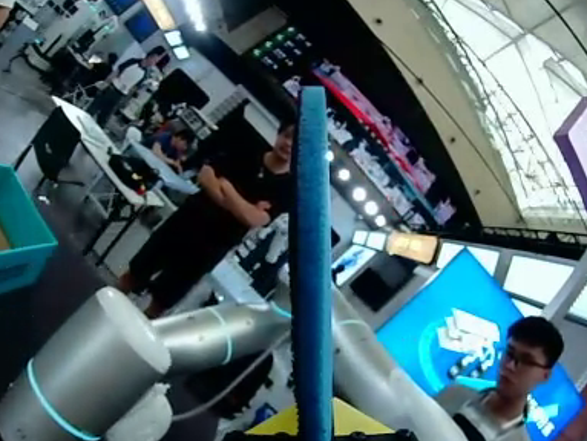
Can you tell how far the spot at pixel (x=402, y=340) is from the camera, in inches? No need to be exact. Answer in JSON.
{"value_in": 47}
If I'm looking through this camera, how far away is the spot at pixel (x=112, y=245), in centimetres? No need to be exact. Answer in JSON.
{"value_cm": 225}
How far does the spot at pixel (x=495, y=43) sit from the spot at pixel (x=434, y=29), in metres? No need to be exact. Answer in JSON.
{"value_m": 1.25}
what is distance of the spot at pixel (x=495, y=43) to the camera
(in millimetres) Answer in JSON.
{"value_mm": 3827}
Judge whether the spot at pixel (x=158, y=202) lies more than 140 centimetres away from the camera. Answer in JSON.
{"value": true}
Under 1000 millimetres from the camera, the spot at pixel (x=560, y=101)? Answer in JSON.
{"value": false}
